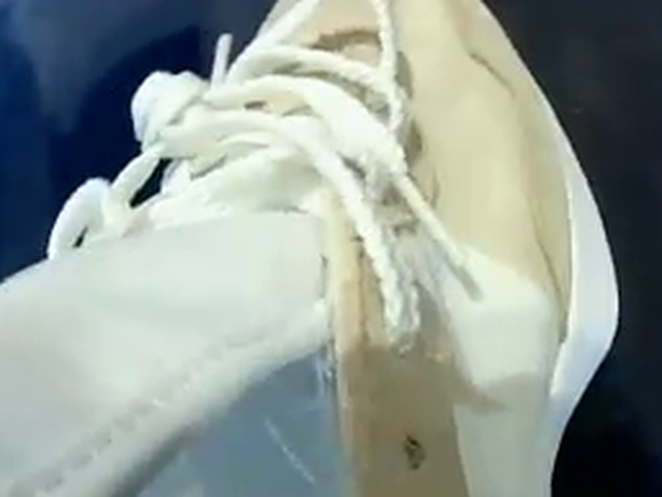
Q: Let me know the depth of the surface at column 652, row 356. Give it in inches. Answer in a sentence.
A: The surface at column 652, row 356 is at a depth of 6 in.
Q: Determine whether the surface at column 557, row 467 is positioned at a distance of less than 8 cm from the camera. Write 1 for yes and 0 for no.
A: 0
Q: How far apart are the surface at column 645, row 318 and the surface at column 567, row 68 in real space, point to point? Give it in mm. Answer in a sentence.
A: The surface at column 645, row 318 and the surface at column 567, row 68 are 120 mm apart.
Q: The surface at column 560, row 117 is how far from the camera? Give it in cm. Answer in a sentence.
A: The camera is separated from the surface at column 560, row 117 by 21 cm.
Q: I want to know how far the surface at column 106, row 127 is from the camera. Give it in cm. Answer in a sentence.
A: The surface at column 106, row 127 has a depth from the camera of 33 cm.
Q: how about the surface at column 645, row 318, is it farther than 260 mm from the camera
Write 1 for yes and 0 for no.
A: 0
